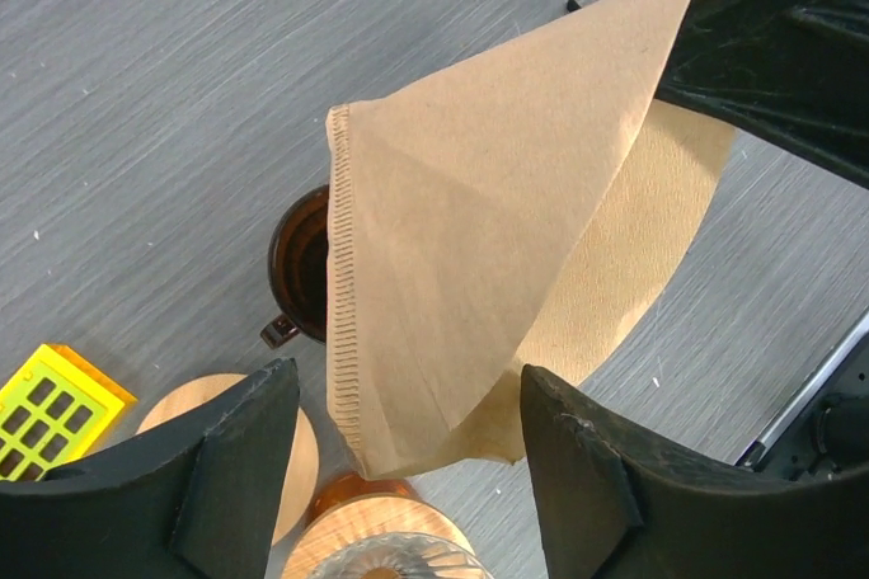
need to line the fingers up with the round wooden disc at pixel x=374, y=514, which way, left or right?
left
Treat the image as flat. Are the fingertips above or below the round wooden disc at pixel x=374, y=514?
above
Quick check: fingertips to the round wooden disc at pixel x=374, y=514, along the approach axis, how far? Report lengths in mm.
10
